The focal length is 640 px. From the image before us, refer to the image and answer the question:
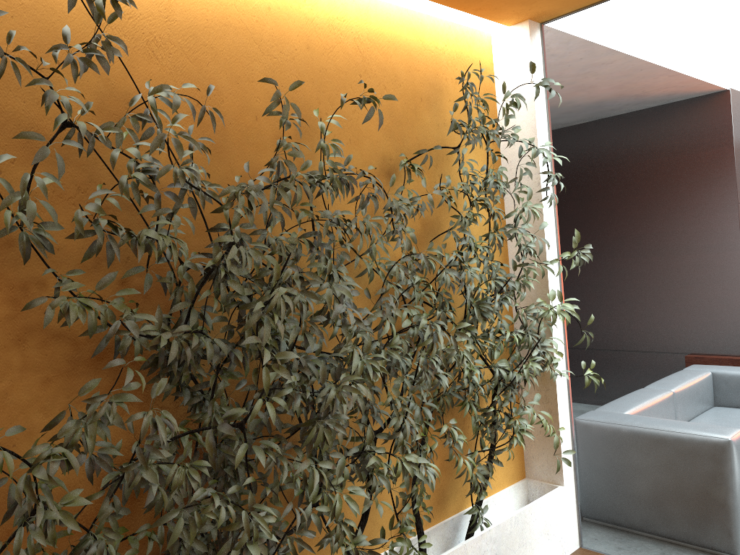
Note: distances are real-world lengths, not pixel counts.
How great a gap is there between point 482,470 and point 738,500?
4.79ft

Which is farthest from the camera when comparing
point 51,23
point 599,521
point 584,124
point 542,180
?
point 584,124

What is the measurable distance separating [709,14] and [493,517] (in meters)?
4.60

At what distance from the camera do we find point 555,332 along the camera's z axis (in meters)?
3.59

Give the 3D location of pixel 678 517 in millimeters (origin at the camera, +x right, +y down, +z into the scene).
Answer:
(1728, 1340, 3585)

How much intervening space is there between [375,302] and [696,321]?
434 cm

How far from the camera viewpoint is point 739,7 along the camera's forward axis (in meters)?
6.00

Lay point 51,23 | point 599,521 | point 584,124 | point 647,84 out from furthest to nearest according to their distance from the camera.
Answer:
point 584,124 → point 647,84 → point 599,521 → point 51,23

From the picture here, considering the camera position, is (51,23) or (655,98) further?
(655,98)

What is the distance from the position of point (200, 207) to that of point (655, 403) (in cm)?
344

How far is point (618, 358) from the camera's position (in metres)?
6.66

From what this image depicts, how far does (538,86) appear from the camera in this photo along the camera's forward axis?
10.7ft

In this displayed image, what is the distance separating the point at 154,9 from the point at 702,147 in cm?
526

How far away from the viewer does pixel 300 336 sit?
2438 millimetres

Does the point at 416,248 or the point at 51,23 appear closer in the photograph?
the point at 51,23

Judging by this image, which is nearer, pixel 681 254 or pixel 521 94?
pixel 521 94

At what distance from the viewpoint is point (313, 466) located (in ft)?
7.57

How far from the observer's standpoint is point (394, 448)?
262cm

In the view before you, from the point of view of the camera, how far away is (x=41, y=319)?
2.01m

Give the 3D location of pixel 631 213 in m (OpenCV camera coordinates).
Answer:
(2.62, -0.64, 6.42)

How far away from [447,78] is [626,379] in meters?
4.43

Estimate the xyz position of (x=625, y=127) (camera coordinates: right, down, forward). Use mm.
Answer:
(2551, -1498, 6400)

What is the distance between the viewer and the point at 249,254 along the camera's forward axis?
85.3 inches
